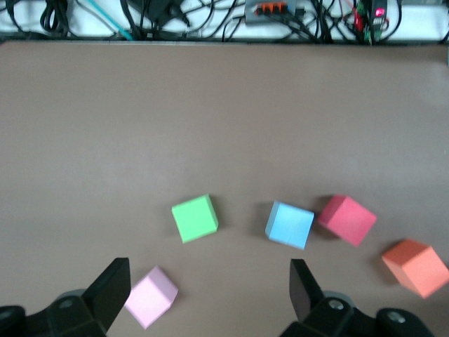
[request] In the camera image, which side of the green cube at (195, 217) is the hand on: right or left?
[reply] right
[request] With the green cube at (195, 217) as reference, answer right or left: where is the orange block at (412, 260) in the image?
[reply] right
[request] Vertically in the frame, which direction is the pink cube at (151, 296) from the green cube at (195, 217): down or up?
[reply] down
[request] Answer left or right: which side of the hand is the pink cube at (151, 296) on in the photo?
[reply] left
